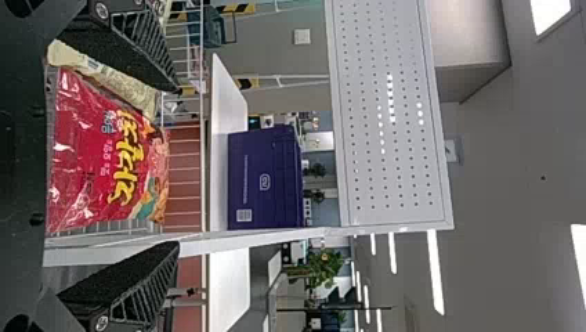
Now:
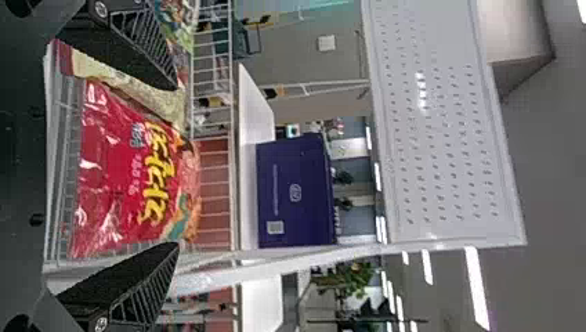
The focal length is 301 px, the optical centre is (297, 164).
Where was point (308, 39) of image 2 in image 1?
[284, 31]
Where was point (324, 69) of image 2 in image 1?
[298, 63]
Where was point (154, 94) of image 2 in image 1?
[125, 83]
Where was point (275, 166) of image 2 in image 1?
[246, 156]
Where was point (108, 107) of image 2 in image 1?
[81, 94]
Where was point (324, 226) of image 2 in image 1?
[292, 215]
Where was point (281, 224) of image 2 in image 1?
[250, 212]
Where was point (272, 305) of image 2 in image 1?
[240, 289]
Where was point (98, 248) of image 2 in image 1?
[70, 223]
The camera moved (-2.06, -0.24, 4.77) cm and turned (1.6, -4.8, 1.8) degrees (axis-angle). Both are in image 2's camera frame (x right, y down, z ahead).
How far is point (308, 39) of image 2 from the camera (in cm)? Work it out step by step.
Match in image 1: (284, 31)
Lens distortion: small
With the camera's turn undone = (284, 31) rotated by (-1.6, 4.8, -1.8) degrees = (305, 41)
Parallax in x = 305 - 308 = -3 px, too small to triangulate
Depth ≈ 239.2 cm
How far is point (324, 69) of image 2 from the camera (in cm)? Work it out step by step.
Match in image 1: (298, 63)
Lens distortion: small
With the camera's turn undone = (298, 63) rotated by (-1.6, 4.8, -1.8) degrees = (320, 72)
Parallax in x = 320 - 324 = -4 px, too small to triangulate
Depth ≈ 233.2 cm
